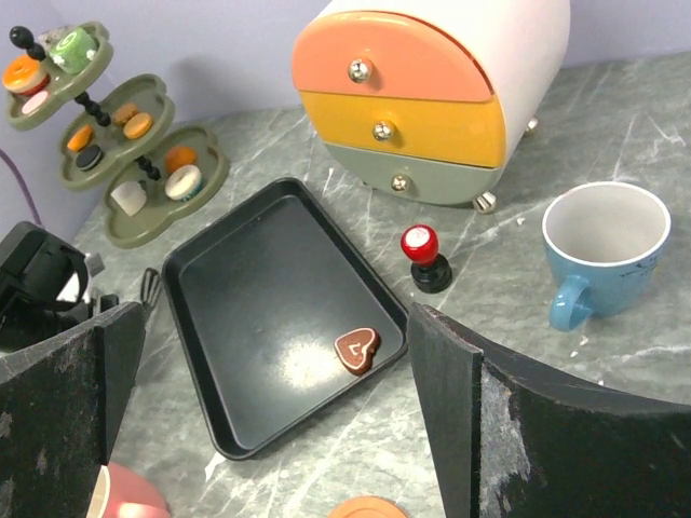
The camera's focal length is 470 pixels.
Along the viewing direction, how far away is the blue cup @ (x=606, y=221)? around 392mm
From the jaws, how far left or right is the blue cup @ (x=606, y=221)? 270mm right
